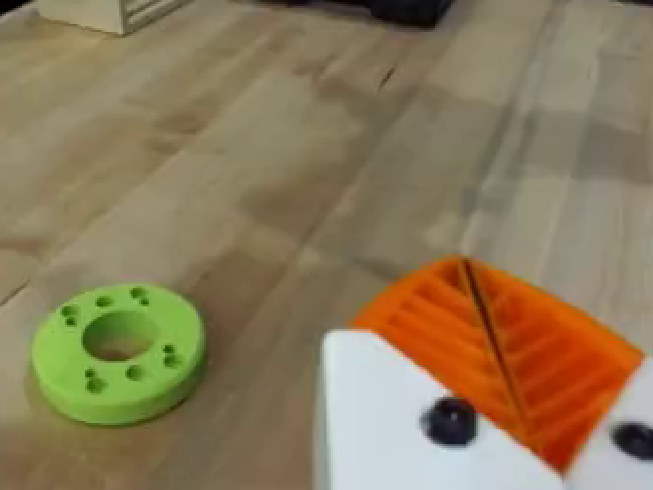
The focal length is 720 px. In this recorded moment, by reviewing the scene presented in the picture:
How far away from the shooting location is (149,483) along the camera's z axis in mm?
323

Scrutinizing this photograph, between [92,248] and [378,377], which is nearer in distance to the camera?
[378,377]

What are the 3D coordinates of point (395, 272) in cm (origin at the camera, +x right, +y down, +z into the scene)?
(4.3, 1.8, 45.9)

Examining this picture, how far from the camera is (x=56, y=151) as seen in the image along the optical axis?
1.799 ft

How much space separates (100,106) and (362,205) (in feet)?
0.842

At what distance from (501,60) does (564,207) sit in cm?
26.0

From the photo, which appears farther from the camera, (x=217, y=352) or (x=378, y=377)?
(x=217, y=352)

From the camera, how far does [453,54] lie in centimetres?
74.2

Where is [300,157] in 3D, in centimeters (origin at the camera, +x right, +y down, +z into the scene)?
(-2.0, -6.8, 56.2)

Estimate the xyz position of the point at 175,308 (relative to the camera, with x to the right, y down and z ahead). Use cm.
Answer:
(-8.2, 3.4, 38.7)

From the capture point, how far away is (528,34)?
79.8cm

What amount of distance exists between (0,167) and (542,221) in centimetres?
39.5

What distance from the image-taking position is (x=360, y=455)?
0.105 m

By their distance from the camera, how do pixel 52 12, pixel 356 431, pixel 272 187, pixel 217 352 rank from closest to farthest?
pixel 356 431
pixel 217 352
pixel 272 187
pixel 52 12

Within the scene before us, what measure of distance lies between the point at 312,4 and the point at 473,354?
760 millimetres

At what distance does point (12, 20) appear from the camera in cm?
75.2

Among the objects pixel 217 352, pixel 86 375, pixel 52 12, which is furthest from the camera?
pixel 52 12

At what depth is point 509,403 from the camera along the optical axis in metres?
0.123

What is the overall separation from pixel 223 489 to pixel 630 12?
782 millimetres

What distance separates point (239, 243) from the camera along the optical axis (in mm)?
471

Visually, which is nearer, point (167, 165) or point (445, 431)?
point (445, 431)

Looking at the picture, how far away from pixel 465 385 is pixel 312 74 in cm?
59.3

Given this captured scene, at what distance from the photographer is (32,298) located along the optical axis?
416mm
